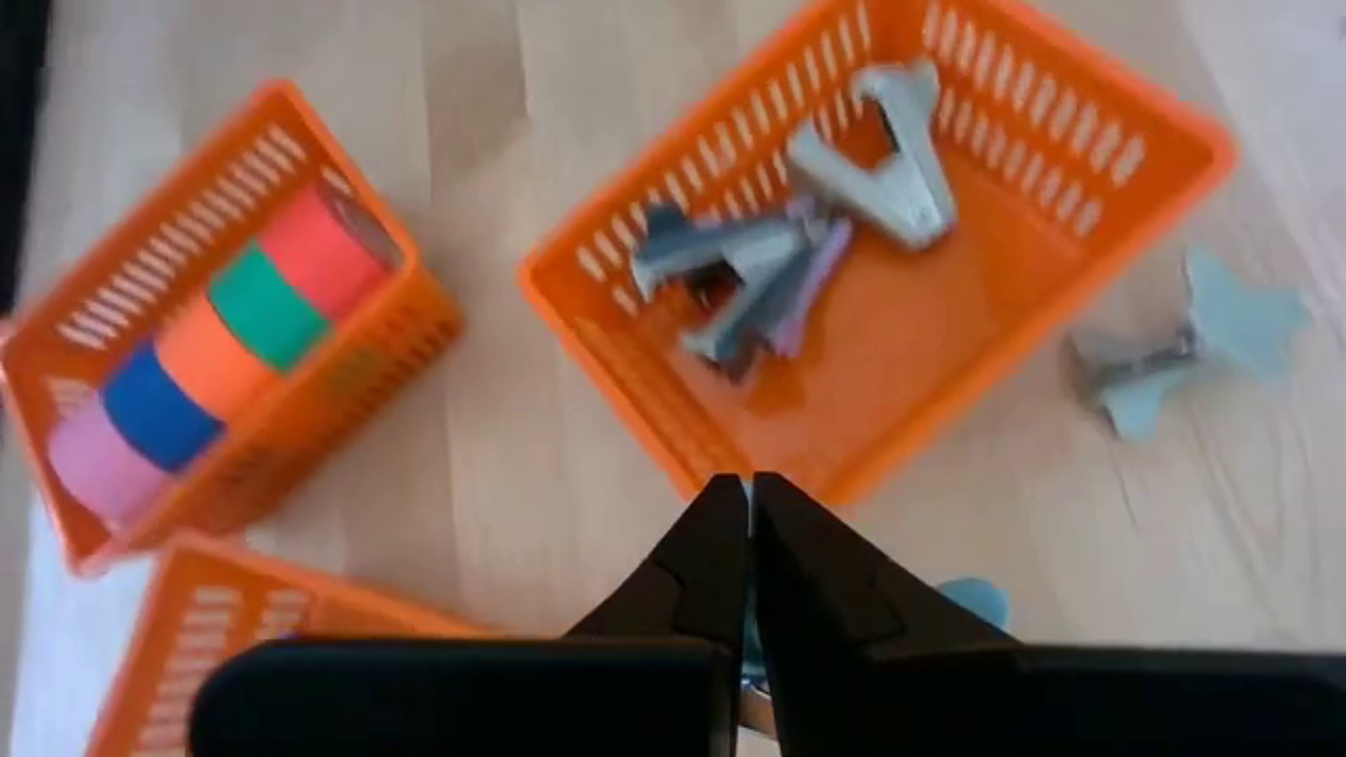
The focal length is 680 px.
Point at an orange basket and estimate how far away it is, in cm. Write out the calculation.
Position in the image: (1082, 158)
Opposite edges: (635, 430), (1077, 41)
Apparent span = √((1077 − 635)² + (430 − 41)²) = 589 px
Actual span ≈ 15.5 cm
Depth = focal length × actual span / apparent span = 680 × 15.5 / 589 = 17.9 cm
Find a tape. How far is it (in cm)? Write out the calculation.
Position in the image: (171, 430)
Opposite edges: (125, 439), (180, 390)
Apparent span = √((180 − 125)² + (439 − 390)²) = 74 px
Actual span ≈ 2.5 cm
Depth = focal length × actual span / apparent span = 680 × 2.5 / 74 = 23.0 cm
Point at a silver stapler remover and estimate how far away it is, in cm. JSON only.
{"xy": [899, 196], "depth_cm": 21.9}
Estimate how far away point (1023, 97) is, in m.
0.20
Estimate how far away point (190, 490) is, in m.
0.22
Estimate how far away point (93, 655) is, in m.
0.28
